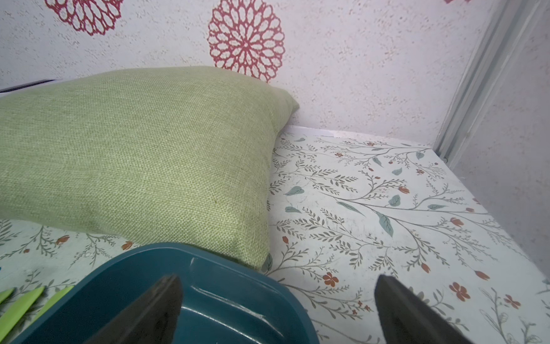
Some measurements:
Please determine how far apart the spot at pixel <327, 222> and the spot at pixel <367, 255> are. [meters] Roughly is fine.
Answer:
0.06 m
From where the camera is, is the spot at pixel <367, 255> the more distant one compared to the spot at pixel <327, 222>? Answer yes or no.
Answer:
no
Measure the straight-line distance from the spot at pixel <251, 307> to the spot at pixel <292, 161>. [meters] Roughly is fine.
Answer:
0.26 m
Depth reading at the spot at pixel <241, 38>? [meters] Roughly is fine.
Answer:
0.45 m
